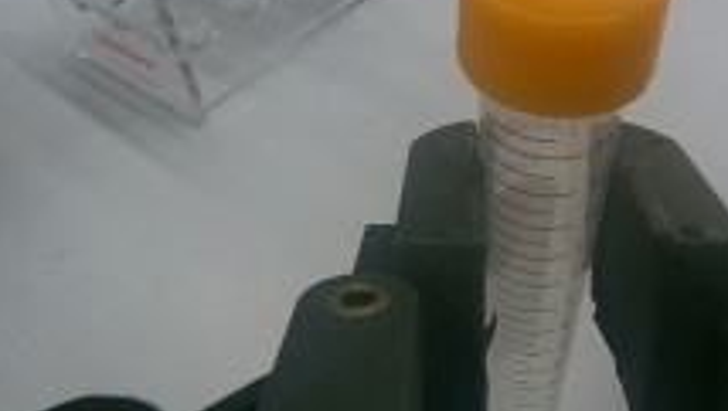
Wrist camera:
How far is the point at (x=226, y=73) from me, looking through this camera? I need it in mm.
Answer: 295 mm.
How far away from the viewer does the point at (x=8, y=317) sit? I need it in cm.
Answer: 24.4 cm.
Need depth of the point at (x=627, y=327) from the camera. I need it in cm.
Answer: 8.3 cm.
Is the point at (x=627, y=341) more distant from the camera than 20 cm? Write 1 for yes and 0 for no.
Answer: 0
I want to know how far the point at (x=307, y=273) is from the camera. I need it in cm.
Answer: 24.0 cm.
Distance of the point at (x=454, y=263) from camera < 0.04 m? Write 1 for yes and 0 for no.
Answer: 0
